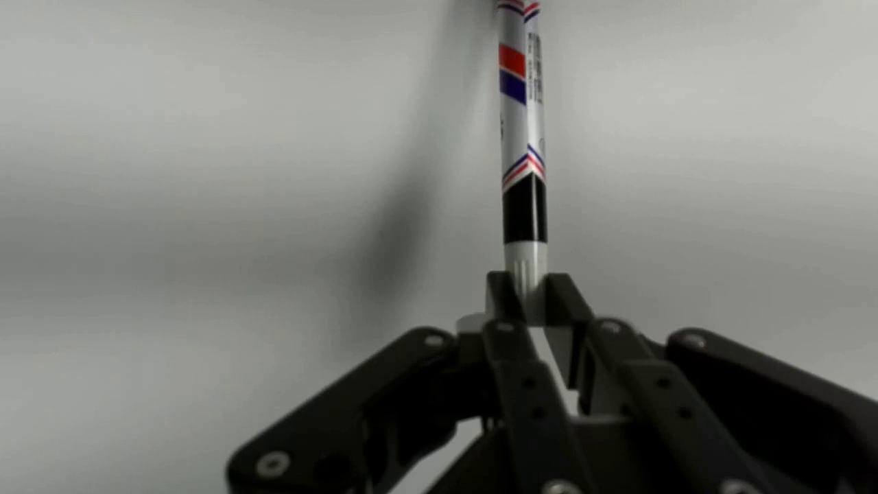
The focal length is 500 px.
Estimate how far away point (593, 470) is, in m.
0.083
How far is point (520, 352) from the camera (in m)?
0.116
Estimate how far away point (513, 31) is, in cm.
18.4
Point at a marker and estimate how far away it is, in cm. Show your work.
Location: (523, 141)
Edge pixels: (502, 163), (543, 162)
Apparent span = √((543 - 502)² + (163 - 162)²) = 41 px
Physical span ≈ 1.4 cm
Depth = focal length × physical span / apparent span = 500 × 1.4 / 41 = 17.1 cm
